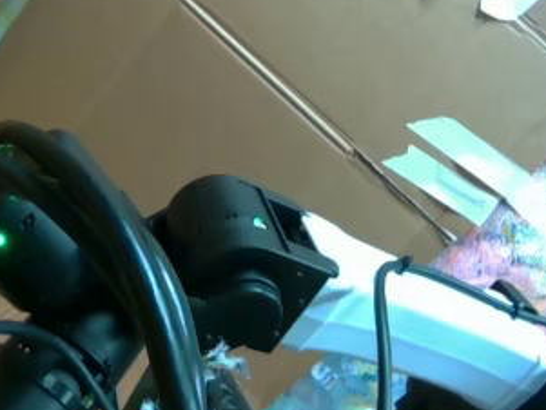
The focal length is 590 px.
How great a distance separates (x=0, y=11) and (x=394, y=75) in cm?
67.4

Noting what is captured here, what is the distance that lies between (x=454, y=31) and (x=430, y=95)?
10.0cm

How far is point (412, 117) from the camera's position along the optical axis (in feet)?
3.147

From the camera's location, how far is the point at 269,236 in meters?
0.281

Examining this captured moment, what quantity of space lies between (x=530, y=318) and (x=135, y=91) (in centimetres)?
76.3

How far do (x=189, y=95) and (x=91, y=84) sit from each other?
0.181 m

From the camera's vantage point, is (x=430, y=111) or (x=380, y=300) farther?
(x=430, y=111)

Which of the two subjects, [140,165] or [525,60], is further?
[140,165]

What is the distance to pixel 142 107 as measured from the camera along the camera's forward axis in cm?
100.5

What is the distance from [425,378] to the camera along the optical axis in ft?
1.204

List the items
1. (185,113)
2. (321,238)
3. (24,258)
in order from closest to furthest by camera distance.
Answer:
1. (24,258)
2. (321,238)
3. (185,113)

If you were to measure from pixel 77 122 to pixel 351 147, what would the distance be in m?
0.483

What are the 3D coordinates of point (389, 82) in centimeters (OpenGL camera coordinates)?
(17.9, 19.3, -95.2)

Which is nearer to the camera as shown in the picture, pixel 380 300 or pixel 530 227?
pixel 380 300

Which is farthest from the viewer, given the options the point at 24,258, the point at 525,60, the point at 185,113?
the point at 185,113

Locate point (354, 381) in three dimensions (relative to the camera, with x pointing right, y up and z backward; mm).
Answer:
(139, -309, -1068)

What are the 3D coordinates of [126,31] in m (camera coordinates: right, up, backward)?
(-0.253, 0.298, -0.981)

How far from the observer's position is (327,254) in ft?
1.013

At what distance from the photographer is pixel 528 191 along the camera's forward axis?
0.969m

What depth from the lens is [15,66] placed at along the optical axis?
1.021 metres

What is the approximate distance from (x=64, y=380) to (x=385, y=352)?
0.555 ft

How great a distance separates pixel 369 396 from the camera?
42.10 inches

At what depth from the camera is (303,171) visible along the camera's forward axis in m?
0.996
